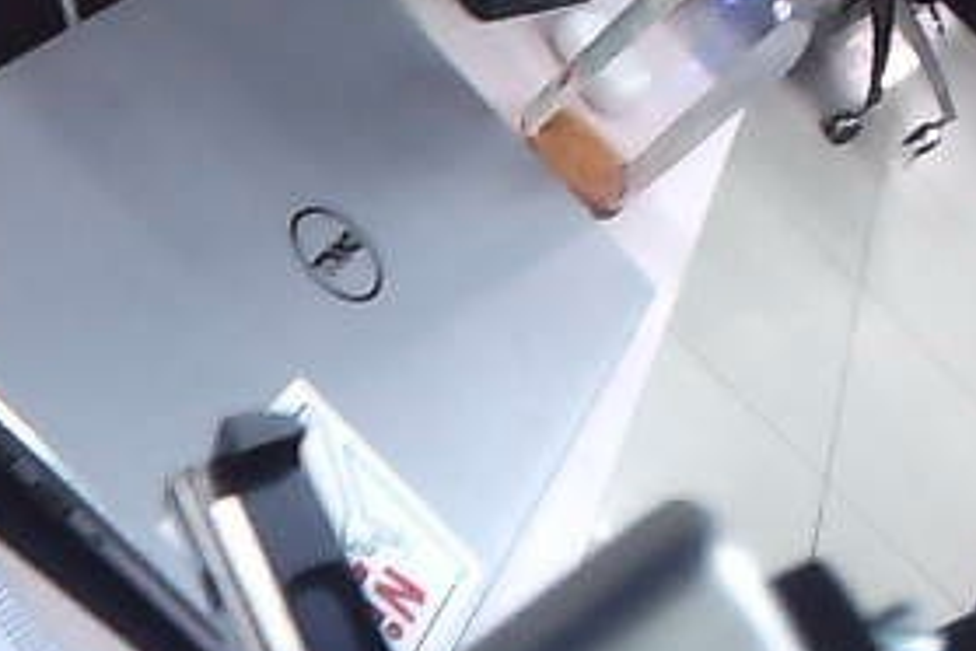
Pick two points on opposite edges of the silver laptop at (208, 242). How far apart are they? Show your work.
Actual size ≈ 22.3 cm
Edges: (33, 52), (500, 559)
Size in pixels = sqrt((500 - 33)^2 + (559 - 52)^2) = 689 px
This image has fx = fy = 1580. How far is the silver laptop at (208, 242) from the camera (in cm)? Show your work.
Depth = focal length * actual size / size in pixels = 1580 * 22.3 / 689 = 51.1 cm
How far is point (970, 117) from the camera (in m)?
3.75
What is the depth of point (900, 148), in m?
3.31
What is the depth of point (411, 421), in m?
0.54
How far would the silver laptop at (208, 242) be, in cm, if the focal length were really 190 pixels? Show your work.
Depth = focal length * actual size / size in pixels = 190 * 22.3 / 689 = 6.1 cm
